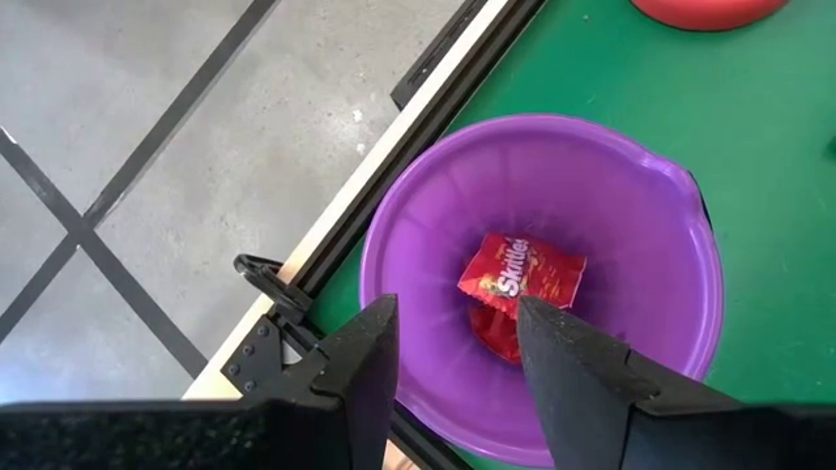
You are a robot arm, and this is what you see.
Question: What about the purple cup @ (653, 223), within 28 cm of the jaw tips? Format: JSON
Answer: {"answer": true}

